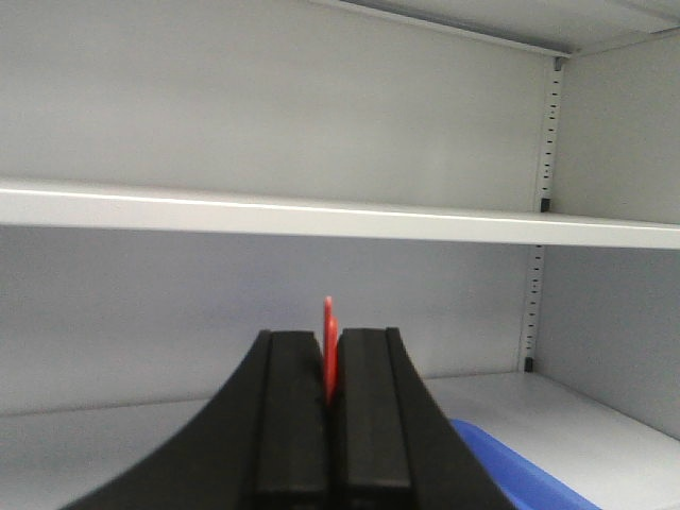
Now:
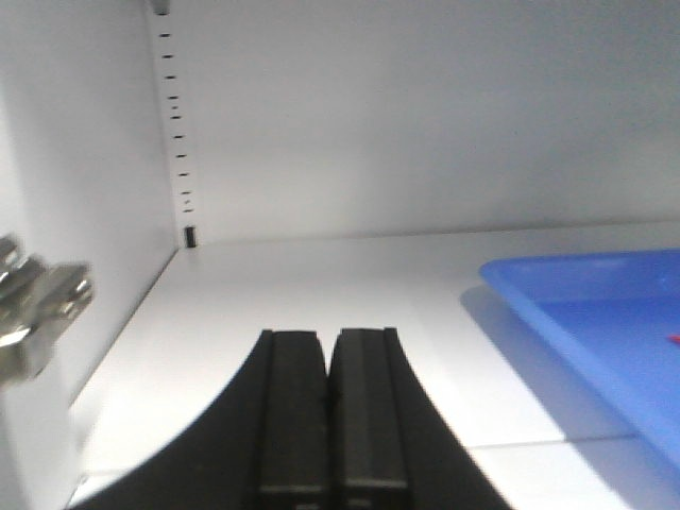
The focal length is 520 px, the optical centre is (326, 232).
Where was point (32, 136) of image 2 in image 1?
out of view
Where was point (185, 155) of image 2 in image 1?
out of view
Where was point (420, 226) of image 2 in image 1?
[168, 395]
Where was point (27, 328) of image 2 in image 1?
out of view
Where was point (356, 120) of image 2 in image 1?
[115, 305]
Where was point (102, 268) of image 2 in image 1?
out of view
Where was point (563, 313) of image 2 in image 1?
hidden
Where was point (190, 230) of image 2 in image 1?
out of view
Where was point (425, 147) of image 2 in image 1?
[176, 327]
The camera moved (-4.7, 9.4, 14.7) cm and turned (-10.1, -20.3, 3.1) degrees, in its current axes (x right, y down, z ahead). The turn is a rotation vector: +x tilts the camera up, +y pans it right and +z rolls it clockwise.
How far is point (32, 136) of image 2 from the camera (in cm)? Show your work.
Match in image 1: out of view, so can't triangulate
Estimated depth: about 26.1 cm
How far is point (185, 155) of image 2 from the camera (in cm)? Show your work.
Match in image 1: out of view, so can't triangulate
Estimated depth: about 53.3 cm
